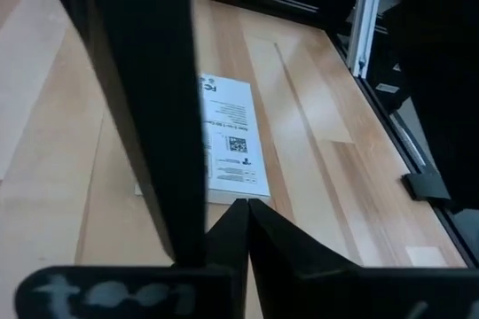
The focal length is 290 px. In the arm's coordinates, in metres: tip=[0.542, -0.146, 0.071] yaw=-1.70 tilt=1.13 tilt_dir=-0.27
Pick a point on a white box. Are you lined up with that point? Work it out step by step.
White box: at (232, 144)
Where the gripper would land if lowered straight down: (208, 276)
Offset right in the image ≈ 0.010 m
Offset up in the image ≈ 0.089 m
Image right, in the arm's axes = (cos(yaw), sin(yaw)) = (cos(-1.70), sin(-1.70)) = (-0.129, -0.992)
Image up, in the arm's axes = (-sin(yaw), cos(yaw)) = (0.992, -0.129)
Move = offset right * image right + offset up * image up = 0.010 * (-0.129, -0.992) + 0.089 * (0.992, -0.129) = (0.087, -0.021) m
New position = tip + move = (0.542, -0.146) + (0.087, -0.021) = (0.629, -0.167) m
Length of the move = sqrt(0.087^2 + (-0.021)^2) = 0.089 m
Lined up (within 0.02 m)? 0.089 >= 0.02, so no
